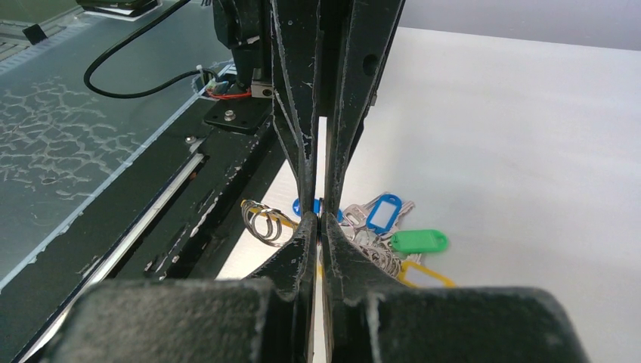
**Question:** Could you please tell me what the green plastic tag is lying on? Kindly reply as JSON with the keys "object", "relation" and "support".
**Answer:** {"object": "green plastic tag", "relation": "on", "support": "white table"}

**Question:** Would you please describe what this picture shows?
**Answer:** Two black gripper fingers are held over a white surface with a pile of keys, metal rings and blue, green and yellow tags, while black machinery with cables and a silver strip stands to the left.

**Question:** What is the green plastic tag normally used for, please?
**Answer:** Labelling keys

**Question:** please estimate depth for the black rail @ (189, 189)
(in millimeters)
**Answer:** 329mm

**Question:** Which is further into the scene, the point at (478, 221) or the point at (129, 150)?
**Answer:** the point at (129, 150)

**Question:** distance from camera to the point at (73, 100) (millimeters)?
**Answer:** 443mm

